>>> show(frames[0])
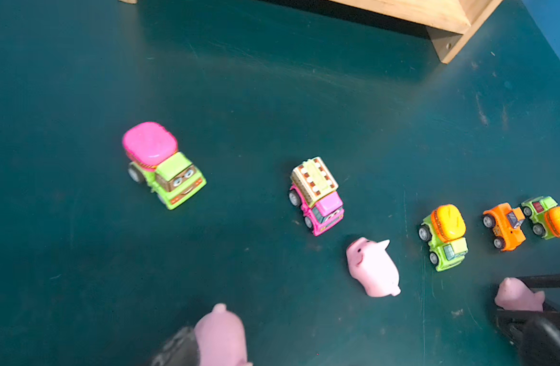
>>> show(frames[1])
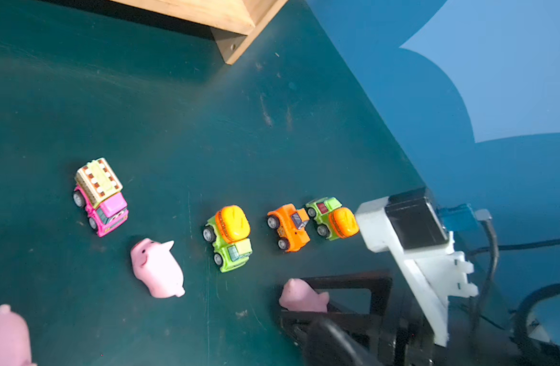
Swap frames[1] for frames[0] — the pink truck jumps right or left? right
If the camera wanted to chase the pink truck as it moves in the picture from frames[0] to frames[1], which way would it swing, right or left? left
